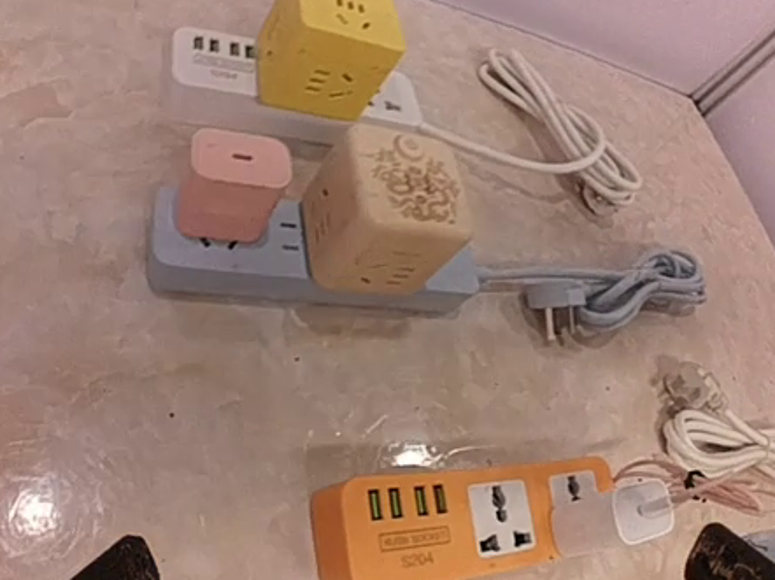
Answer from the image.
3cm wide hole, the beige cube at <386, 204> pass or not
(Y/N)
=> N
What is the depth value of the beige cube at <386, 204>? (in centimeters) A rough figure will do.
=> Estimated at 25cm.
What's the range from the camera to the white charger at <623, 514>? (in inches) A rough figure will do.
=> Depth: 10in.
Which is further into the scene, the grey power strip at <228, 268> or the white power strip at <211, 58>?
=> It would be the white power strip.
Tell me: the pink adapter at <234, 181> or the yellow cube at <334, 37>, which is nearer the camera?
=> I'd say the pink adapter.
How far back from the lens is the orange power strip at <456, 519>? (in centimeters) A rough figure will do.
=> Around 25cm.
